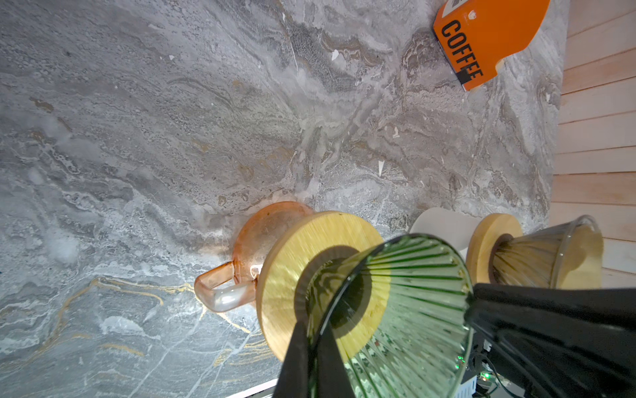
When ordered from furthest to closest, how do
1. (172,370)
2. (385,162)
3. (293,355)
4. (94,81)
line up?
(385,162) > (172,370) > (94,81) > (293,355)

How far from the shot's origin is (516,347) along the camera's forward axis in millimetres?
103

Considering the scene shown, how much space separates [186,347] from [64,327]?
8.7 cm

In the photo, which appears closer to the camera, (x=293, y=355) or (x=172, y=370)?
(x=293, y=355)

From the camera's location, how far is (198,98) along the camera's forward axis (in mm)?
191

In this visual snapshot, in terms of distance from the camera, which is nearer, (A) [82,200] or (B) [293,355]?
(B) [293,355]

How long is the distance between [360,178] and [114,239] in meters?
0.242

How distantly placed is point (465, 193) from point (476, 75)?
6.59 inches

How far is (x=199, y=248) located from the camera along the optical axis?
0.200 metres

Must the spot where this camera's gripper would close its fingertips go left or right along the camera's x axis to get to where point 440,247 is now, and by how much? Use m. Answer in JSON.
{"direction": "right", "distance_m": 0.063}

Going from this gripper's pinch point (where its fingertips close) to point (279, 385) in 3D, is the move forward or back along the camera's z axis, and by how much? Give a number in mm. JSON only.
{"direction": "back", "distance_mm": 32}

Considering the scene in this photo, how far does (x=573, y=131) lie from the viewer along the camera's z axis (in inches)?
21.39

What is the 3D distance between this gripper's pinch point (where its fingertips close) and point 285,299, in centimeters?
3.9

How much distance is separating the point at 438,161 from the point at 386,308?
0.878 feet

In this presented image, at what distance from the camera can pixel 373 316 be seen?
150 mm

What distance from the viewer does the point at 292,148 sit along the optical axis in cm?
23.2

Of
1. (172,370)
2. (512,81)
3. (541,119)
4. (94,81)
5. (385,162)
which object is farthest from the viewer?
(541,119)

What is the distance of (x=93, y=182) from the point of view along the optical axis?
0.165 meters

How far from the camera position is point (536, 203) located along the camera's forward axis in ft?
1.641

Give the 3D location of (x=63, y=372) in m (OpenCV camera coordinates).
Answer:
(-0.185, 0.116, 0.165)

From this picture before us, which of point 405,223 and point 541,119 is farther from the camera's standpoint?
point 541,119

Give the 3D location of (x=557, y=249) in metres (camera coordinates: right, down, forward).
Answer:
(0.201, 0.034, 0.182)

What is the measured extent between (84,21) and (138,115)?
6.3 centimetres

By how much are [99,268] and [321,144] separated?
21.7cm

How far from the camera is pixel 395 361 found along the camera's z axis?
13.5cm

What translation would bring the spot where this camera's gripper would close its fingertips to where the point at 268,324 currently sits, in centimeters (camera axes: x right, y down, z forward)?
(-2.4, 1.3, 3.3)

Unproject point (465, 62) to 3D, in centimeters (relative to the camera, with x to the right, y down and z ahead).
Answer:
(22.0, -18.9, 31.8)
